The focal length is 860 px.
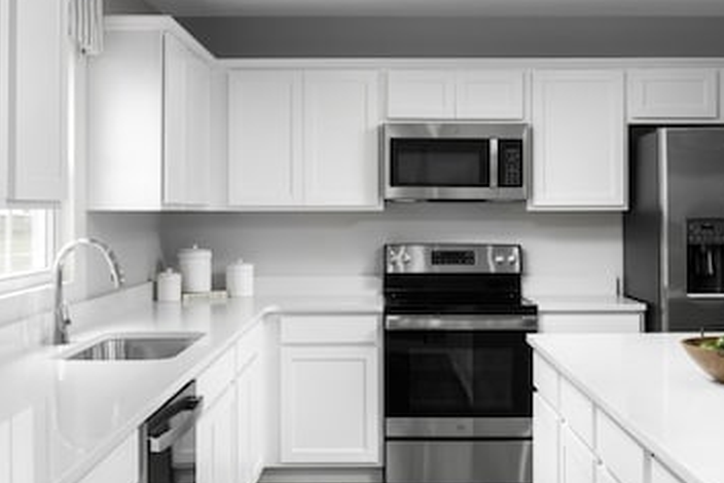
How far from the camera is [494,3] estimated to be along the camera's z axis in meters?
4.53

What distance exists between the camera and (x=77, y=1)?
10.5 feet

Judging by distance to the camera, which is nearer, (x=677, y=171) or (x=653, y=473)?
(x=653, y=473)

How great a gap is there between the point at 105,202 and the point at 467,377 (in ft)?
6.29

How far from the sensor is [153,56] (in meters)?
3.51

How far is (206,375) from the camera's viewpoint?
2827mm

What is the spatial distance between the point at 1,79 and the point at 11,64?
7 centimetres

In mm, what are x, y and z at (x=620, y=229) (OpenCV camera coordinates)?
(1479, -72, 4859)

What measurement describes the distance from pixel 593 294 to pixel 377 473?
1.58 m

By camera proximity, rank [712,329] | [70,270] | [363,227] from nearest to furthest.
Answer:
[70,270], [712,329], [363,227]

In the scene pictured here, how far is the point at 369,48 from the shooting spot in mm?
4905

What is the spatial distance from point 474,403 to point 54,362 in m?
2.26

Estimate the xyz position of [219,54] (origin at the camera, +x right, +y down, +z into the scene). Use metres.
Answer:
(-0.82, -1.08, 4.94)

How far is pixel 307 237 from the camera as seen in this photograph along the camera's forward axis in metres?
4.95

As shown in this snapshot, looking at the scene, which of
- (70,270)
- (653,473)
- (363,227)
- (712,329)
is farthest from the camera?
(363,227)

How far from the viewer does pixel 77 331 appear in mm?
3214

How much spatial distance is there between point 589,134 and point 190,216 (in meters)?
2.26

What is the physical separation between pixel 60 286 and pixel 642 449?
1.96m

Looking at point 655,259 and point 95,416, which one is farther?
point 655,259

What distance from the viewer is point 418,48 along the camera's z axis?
490cm

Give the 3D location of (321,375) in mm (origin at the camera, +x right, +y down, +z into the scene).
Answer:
(-197, 662, 4298)

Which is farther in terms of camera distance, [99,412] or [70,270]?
[70,270]

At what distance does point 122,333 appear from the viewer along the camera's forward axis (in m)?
3.21
